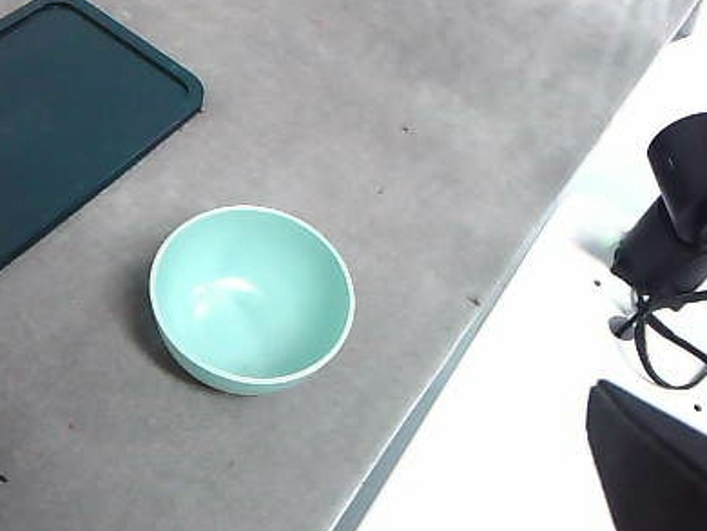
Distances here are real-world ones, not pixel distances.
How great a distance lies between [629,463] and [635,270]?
0.521 m

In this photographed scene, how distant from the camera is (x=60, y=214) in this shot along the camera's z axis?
52.9 centimetres

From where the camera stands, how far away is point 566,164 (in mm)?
690

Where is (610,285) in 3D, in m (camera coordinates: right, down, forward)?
(0.186, 0.014, 0.622)

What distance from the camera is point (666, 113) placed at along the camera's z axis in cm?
76.0

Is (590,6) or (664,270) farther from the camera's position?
(590,6)

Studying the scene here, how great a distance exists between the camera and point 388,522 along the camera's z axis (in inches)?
19.03

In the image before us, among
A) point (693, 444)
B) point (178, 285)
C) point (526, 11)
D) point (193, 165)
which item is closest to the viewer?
point (693, 444)

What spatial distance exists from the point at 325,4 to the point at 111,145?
262 millimetres

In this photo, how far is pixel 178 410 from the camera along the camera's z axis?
0.483 m

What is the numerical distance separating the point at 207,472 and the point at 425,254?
22.4 centimetres

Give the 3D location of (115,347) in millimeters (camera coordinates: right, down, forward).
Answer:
(-144, 50, 494)

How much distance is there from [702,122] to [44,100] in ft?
1.441

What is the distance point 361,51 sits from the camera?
2.310 feet

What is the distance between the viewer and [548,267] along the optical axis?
2.027 feet

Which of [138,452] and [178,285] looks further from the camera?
[178,285]

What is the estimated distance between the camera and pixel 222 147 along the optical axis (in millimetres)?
602

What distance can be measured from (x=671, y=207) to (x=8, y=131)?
17.52 inches

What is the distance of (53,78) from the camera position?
0.591m

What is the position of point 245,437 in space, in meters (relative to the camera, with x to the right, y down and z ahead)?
(-0.063, 0.101, 0.486)

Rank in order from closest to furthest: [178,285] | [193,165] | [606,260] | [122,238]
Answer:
[178,285] → [122,238] → [193,165] → [606,260]

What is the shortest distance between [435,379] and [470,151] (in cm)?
21.1

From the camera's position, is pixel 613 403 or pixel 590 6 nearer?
pixel 613 403
